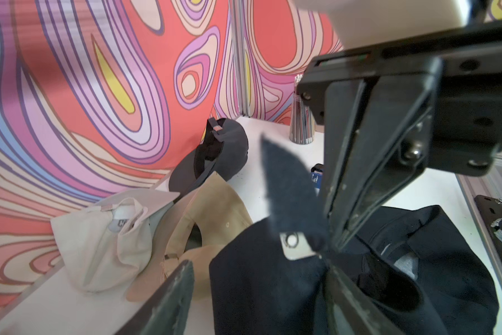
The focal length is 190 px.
Please report the distance between the lens and the tan cap at <212, 207>. Round it. 36cm.
Left or right of the claw is the tan cap at <212, 207>? Left.
